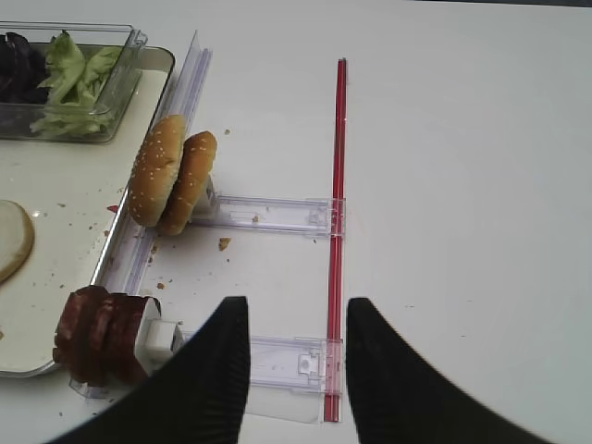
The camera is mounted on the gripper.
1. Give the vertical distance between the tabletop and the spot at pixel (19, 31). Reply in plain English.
It's 3.1 centimetres up.
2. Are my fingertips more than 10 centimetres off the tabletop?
yes
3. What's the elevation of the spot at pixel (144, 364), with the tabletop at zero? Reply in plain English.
It's 4.0 centimetres up.
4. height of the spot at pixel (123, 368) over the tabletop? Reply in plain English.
Its height is 4.5 centimetres.
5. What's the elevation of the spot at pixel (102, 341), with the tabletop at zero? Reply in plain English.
Its height is 5.7 centimetres.
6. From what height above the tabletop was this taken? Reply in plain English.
The camera is at 33.7 centimetres.
